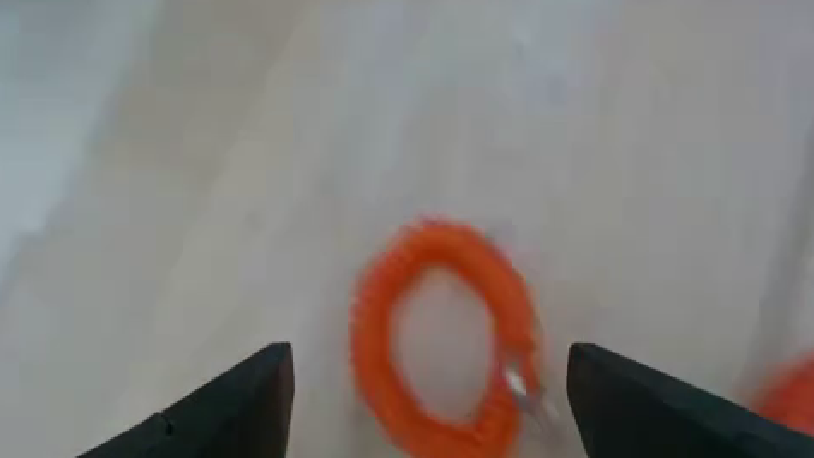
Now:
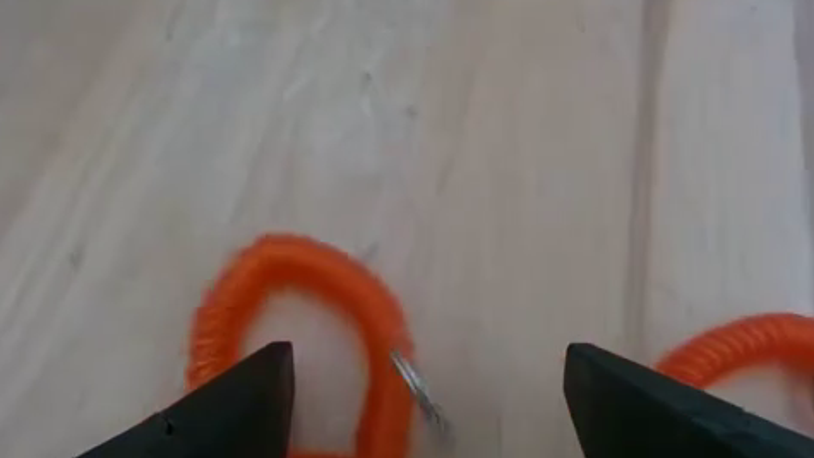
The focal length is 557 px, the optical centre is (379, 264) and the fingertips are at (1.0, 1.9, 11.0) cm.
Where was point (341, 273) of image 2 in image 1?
[480, 263]
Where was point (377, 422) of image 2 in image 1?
[493, 406]
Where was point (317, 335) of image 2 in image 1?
[459, 313]
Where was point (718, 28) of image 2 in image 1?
out of view
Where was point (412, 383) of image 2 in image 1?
[512, 385]
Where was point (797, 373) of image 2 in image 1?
out of view
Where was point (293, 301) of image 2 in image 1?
[441, 278]
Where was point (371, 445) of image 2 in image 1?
[486, 425]
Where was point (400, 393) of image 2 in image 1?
[506, 388]
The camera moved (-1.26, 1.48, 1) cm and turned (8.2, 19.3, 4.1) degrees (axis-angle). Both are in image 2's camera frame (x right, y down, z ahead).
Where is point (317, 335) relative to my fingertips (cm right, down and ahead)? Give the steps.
In image 1: (459, 313)
Lens distortion: small
With the camera's turn undone = (459, 313) rotated by (-8.2, -19.3, -4.1) degrees = (275, 397)
Shift in y = 397 - 335 = 62 px
Pixels from centre = 397 - 264 = 133 px
Depth = (focal length × move down - pixels from centre × move ahead) / shift = (557 × 1.48 - 133 × 1) / 62 = (824.36 - 133) / 62 = 691.36 / 62 = 11.2 cm
Right of the camera = (x - centre x) × depth / focal length = (317 - 379) × 11.2 / 557 = -1.2 cm
Down from the camera = (y - centre y) × depth / focal length = (335 - 264) × 11.2 / 557 = 1.4 cm
Offset = (right, down, depth) - fingertips = (-1.2, 1.4, 11.2) - (1.0, 1.9, 11.0) = (-2.2, -0.5, 0.2) cm
Between the fingers? maybe
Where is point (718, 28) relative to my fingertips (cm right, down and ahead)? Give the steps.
In image 1: out of view, so can't triangulate
Depth by eye ≈ 16.6 cm
Right of the camera = (x - centre x) × depth / focal length = (718 - 379) × 16.6 / 557 = 10.1 cm
Down from the camera = (y - centre y) × depth / focal length = (28 - 264) × 16.6 / 557 = -7.0 cm
Offset = (right, down, depth) - fingertips = (10.1, -7.0, 16.6) - (1.0, 1.9, 11.0) = (9.1, -8.9, 5.6) cm
Between the fingers? no
